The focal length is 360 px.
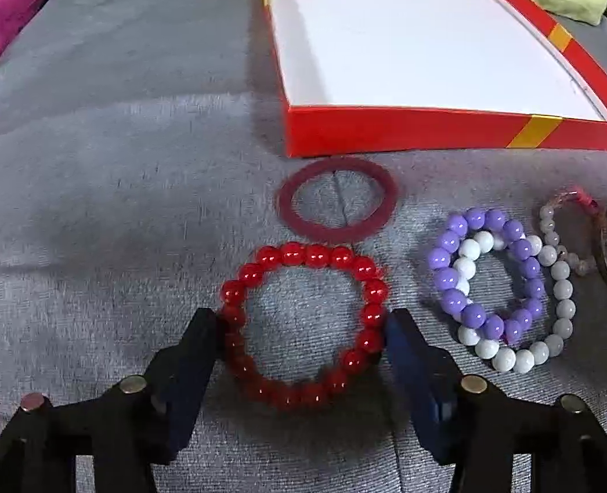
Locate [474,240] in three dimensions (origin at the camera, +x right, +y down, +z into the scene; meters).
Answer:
(0.071, -0.002, 0.136)

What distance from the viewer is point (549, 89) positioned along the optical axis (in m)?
0.203

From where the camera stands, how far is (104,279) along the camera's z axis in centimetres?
13.0

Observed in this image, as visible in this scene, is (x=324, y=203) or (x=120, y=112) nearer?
(x=324, y=203)

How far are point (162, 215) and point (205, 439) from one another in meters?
0.094

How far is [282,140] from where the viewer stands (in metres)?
0.171

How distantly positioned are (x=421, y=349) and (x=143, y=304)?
100 millimetres

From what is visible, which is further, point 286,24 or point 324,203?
point 286,24

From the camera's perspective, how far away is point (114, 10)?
25.6cm

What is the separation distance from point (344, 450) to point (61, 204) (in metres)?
0.167

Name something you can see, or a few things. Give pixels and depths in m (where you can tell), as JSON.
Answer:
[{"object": "red beaded bracelet", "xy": [305, 325]}, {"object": "flat dark red bangle", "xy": [336, 200]}, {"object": "empty red box", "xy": [462, 129], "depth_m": 0.155}]

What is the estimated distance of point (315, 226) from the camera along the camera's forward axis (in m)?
0.146

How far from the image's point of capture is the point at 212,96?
18.8 cm

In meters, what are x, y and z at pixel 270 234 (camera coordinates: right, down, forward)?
(-0.013, -0.005, 0.144)

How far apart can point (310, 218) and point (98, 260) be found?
9.3 cm

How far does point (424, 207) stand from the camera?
0.152 meters

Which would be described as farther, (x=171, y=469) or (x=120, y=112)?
(x=120, y=112)

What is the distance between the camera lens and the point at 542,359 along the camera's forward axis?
113 millimetres
